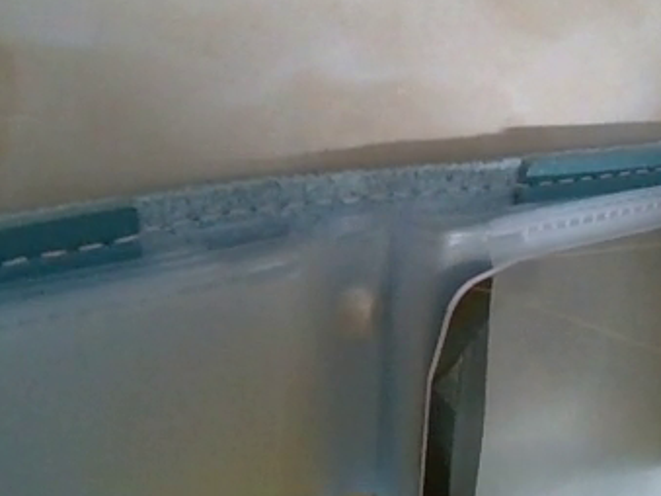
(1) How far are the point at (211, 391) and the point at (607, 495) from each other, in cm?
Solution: 7.0 centimeters.
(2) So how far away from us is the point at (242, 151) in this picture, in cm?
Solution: 7.6 centimeters.
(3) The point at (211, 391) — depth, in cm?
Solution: 8.2 centimeters.
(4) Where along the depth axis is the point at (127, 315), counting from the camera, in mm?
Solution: 75 millimeters.
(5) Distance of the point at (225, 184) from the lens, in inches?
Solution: 3.0 inches.
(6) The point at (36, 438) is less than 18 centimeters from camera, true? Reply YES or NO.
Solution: YES.
